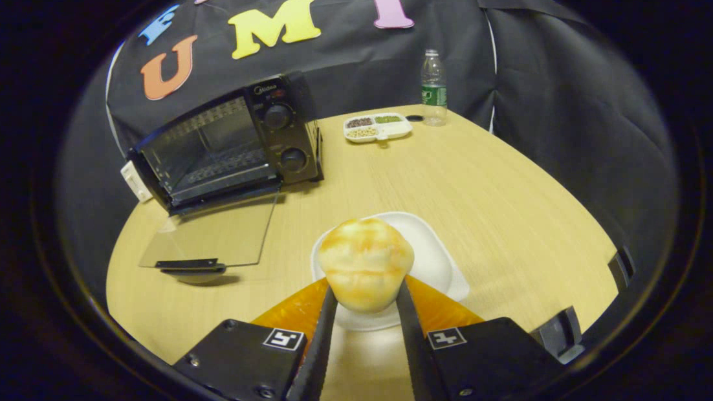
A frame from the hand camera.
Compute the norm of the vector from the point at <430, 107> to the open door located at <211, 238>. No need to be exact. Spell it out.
Five hundred forty-two millimetres.

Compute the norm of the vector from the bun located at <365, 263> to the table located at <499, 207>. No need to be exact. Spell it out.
Two hundred twenty-one millimetres.

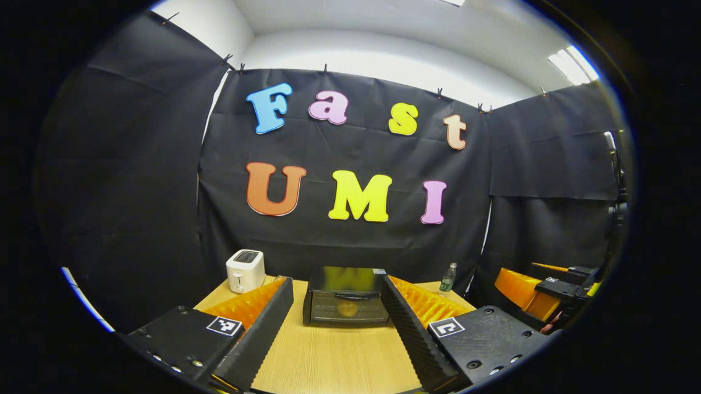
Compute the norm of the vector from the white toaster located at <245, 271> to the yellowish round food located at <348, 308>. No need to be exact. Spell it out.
Four hundred five millimetres.

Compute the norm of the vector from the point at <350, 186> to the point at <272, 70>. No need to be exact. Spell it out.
One thousand twenty-seven millimetres.

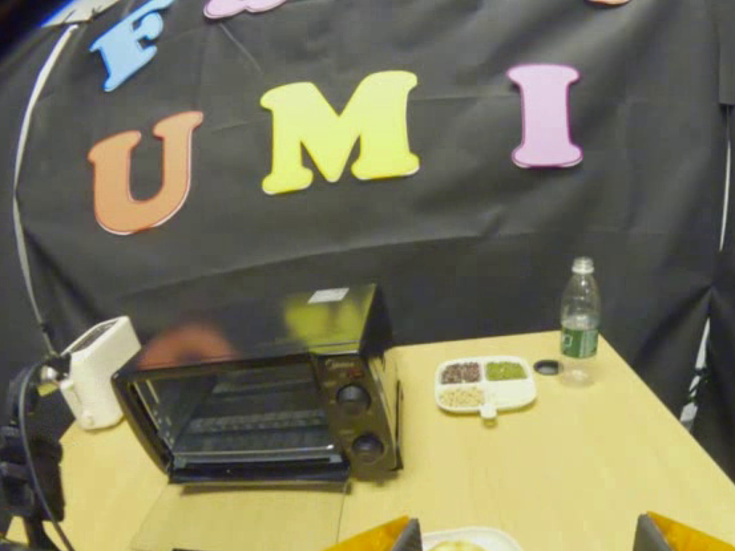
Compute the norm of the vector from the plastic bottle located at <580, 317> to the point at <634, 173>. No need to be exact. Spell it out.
Five hundred forty-six millimetres.

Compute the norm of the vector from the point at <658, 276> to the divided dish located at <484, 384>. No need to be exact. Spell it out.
Five hundred ninety-six millimetres.

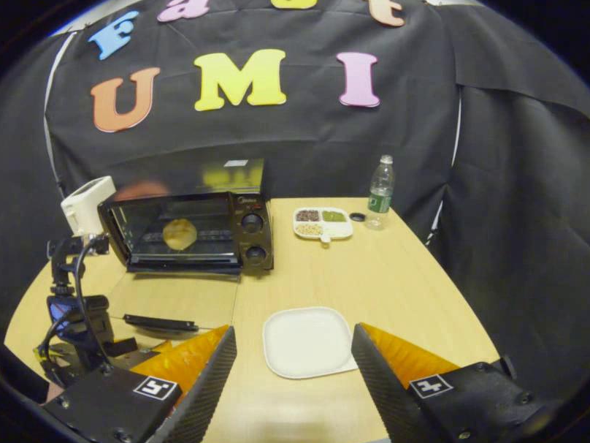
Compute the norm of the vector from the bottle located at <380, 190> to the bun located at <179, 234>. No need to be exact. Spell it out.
Four hundred ninety-eight millimetres.

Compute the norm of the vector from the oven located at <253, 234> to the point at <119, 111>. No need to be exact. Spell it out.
Eight hundred eighty millimetres.

